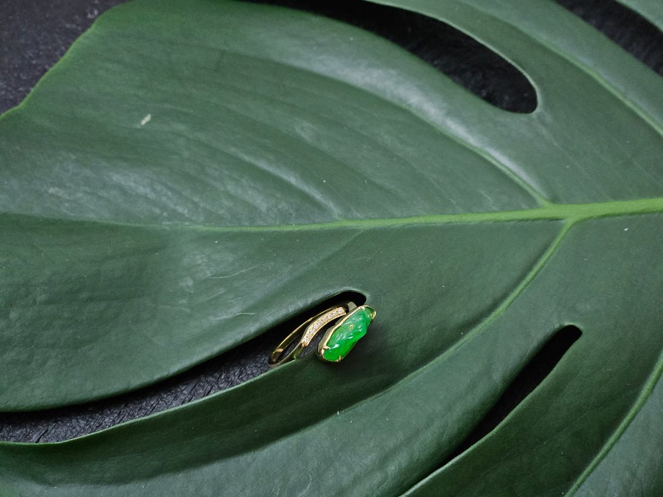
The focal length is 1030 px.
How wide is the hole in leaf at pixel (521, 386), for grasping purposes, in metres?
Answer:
0.004 metres
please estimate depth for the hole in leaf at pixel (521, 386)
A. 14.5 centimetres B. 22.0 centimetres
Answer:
B
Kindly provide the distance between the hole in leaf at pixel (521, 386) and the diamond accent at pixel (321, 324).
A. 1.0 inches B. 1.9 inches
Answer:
B
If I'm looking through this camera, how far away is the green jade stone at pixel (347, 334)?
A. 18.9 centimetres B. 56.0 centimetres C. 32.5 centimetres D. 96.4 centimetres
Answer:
A
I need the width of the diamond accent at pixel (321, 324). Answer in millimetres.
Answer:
2 millimetres
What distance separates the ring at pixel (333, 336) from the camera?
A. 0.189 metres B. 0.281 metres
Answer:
A
